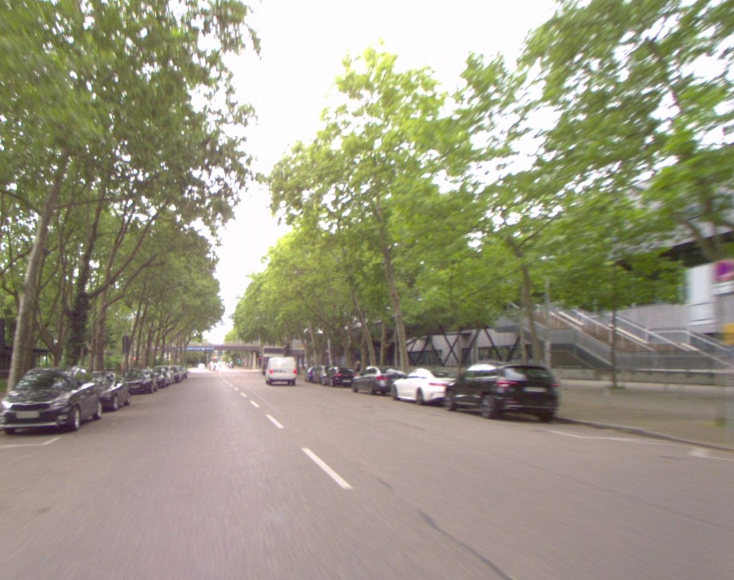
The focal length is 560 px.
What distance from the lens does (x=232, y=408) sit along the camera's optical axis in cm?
1719

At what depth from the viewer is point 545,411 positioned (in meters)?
16.5

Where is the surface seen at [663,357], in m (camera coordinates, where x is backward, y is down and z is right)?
(-36.21, 4.03, 15.35)

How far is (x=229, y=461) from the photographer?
832cm

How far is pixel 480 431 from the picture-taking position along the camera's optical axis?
13.2m

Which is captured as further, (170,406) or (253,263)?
(253,263)

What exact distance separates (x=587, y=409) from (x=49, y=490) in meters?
16.5

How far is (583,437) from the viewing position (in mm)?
13342

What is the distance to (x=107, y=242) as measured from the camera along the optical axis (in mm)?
32979

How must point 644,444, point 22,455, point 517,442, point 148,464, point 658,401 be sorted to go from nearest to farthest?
point 148,464 < point 22,455 < point 517,442 < point 644,444 < point 658,401

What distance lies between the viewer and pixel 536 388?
53.5 ft

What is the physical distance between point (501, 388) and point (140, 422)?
9800mm

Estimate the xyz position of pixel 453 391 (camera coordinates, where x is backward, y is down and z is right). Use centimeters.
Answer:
(-1912, 333, 254)

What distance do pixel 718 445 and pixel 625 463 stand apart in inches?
156

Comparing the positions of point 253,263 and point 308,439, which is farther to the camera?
point 253,263

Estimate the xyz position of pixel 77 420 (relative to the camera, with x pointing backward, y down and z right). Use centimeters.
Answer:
(-1189, 303, -687)

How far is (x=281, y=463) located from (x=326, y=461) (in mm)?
718

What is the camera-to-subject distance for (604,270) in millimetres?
33615

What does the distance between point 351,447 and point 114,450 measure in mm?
4514

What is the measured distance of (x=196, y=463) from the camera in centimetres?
842

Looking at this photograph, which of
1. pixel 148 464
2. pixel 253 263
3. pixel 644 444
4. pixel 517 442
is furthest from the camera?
pixel 253 263

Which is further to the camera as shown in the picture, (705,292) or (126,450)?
(705,292)

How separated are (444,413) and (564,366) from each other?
29276mm
